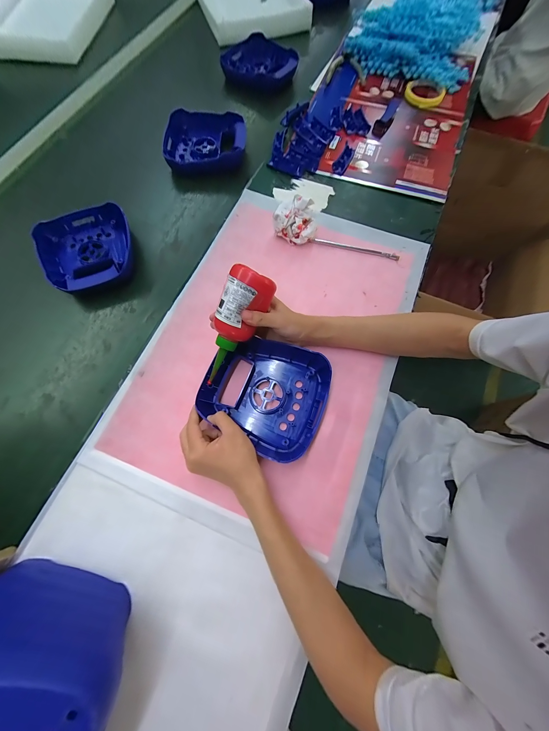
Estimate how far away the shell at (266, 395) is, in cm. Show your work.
Edge pixels: (204, 376), (323, 415)
Real size ~ 19.2 cm
Size in pixels = sqrt((323 - 204)**2 + (415 - 376)**2) = 125 px
Focal length ~ 260 px
Distance = focal length * real size / size in pixels = 260 * 19.2 / 125 = 39.9 cm
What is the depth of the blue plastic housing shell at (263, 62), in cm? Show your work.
Edge pixels: (219, 61), (298, 61)
Real size ~ 20.8 cm
Size in pixels = 298 - 219 = 79 px
Distance = focal length * real size / size in pixels = 260 * 20.8 / 79 = 68.5 cm
